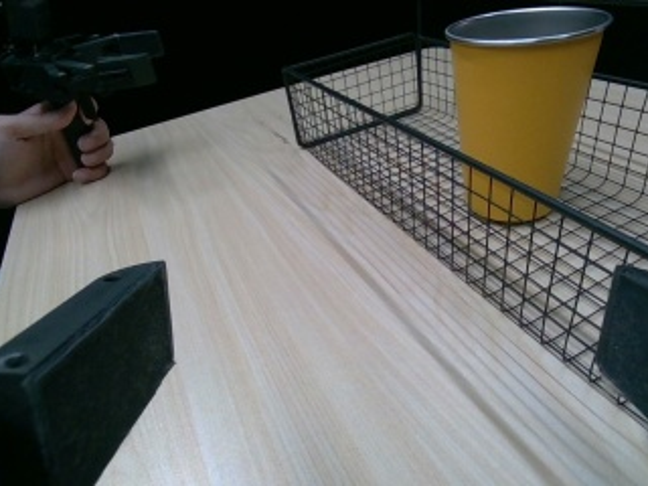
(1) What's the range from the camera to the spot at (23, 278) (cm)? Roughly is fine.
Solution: 32
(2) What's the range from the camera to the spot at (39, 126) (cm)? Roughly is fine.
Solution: 40
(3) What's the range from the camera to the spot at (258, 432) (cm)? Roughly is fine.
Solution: 19
